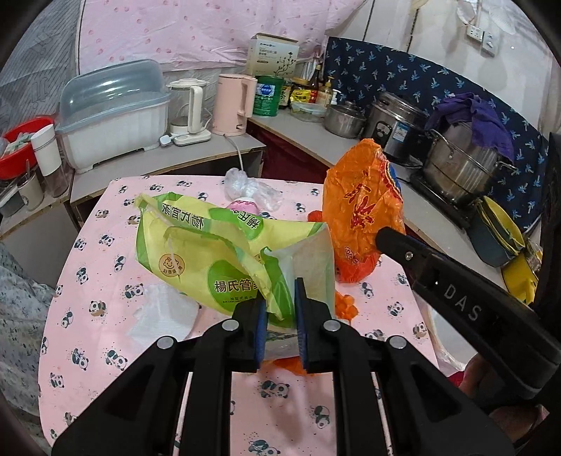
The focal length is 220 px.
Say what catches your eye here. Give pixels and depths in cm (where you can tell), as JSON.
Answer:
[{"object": "white tissue", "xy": [165, 312], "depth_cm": 25.7}, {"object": "green tissue wrapper", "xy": [196, 246], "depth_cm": 12.6}, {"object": "panda-print table", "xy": [105, 253], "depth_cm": 29.6}, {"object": "clear bag", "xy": [245, 186]}]

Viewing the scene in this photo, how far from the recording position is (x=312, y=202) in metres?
0.500

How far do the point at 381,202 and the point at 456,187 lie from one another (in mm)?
618

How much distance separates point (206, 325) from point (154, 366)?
233 millimetres

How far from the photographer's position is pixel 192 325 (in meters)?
0.253

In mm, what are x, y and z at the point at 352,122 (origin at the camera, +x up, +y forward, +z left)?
(442, 796, -300)

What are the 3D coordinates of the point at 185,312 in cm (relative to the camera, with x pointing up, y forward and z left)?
(-11.9, 26.6, 13.4)

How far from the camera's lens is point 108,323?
21.6 centimetres

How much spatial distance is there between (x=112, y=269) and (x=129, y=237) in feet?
0.244

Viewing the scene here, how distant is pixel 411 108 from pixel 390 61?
384mm

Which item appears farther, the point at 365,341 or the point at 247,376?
the point at 247,376

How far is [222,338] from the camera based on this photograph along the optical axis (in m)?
0.069

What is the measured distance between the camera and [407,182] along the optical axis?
0.659 metres

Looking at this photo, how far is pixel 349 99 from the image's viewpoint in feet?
3.496

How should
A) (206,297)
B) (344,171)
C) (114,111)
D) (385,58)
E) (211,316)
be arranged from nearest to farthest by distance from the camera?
(206,297), (344,171), (211,316), (114,111), (385,58)

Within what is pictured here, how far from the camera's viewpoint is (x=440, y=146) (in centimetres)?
52.0

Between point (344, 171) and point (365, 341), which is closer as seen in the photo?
point (365, 341)

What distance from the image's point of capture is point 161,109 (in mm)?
529
